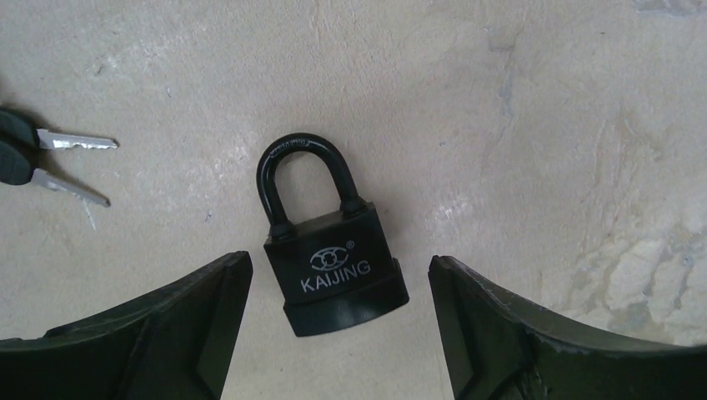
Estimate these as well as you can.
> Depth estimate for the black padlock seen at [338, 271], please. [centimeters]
15.5 centimeters
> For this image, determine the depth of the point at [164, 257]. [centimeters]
17.8 centimeters
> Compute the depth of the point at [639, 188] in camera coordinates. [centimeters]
18.0 centimeters
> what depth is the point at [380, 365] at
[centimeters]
20.2 centimeters
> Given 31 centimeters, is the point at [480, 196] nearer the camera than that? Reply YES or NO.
YES
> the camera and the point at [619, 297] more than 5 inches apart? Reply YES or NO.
YES
